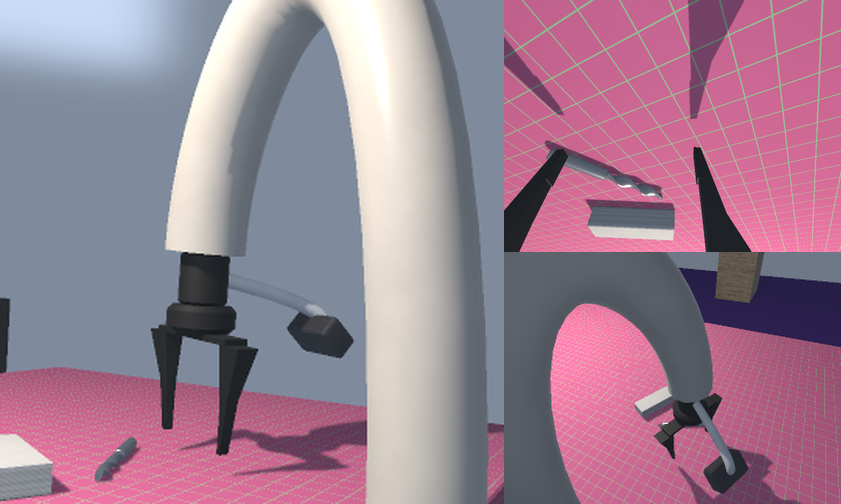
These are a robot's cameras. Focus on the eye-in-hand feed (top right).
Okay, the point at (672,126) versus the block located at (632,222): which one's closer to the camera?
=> The point at (672,126)
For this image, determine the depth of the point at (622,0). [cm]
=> 9.4 centimeters
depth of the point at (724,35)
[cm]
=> 10.4 centimeters
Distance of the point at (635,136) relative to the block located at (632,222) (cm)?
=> 13.8 centimeters
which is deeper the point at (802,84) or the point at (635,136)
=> The point at (635,136)
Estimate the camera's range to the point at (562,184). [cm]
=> 21.8 centimeters
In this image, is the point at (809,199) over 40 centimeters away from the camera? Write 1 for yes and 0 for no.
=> 0
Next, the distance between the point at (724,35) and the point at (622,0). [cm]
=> 5.6 centimeters
